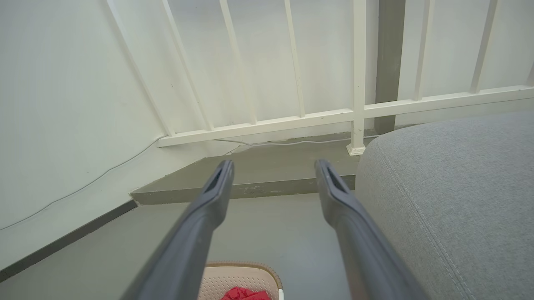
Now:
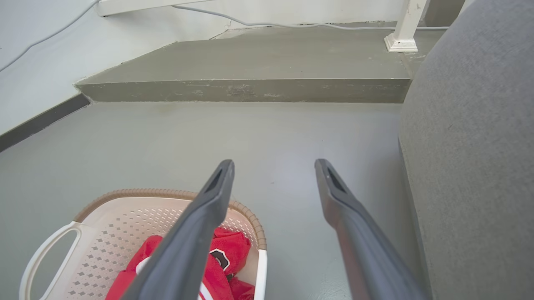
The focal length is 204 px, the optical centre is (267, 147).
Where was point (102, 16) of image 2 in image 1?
[158, 147]
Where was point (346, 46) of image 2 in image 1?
[322, 154]
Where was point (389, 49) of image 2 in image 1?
[350, 154]
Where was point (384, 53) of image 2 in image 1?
[347, 157]
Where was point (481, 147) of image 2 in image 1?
[372, 215]
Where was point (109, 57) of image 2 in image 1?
[157, 172]
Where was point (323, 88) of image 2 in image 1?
[311, 184]
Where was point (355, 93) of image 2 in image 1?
hidden
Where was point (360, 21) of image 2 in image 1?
[329, 134]
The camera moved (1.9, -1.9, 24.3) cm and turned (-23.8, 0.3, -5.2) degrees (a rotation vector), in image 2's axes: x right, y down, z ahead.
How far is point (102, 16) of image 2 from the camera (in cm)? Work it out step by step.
Same point in image 1: (158, 147)
Lens distortion: too large to triangulate
Estimated depth ≈ 59.1 cm
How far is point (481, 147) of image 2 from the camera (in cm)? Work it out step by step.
Same point in image 1: (372, 215)
Lens distortion: too large to triangulate
Estimated depth ≈ 15.2 cm
